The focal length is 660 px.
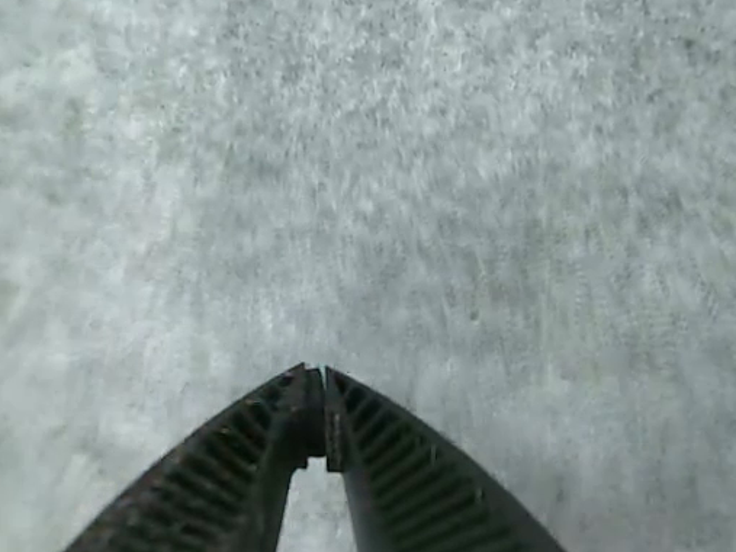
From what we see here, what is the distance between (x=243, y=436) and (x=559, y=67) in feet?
0.323

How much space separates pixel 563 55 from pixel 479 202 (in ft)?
0.114

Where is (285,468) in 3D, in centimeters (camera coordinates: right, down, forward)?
(-1.4, 3.3, 11.2)

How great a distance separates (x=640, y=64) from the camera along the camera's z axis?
5.58 inches

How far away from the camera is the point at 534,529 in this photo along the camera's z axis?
0.089m

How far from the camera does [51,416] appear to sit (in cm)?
13.7

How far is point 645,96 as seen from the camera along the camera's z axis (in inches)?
5.61

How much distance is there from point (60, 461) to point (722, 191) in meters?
0.153

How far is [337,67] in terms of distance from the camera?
0.447 feet

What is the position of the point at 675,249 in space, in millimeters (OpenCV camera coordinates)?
(67, -6, 145)

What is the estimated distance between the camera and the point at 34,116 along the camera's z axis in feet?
0.432

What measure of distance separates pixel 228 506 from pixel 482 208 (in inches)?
3.20

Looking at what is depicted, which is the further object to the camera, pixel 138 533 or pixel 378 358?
pixel 378 358

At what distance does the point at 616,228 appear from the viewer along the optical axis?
144 millimetres

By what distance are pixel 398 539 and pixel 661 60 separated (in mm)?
113

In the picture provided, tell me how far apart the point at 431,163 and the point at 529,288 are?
3.4cm

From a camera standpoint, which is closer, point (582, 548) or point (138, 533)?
point (138, 533)

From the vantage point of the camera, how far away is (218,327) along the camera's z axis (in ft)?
0.452

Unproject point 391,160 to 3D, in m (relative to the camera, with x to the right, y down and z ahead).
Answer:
(0.005, -0.024, 0.139)

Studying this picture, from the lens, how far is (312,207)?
0.453 feet
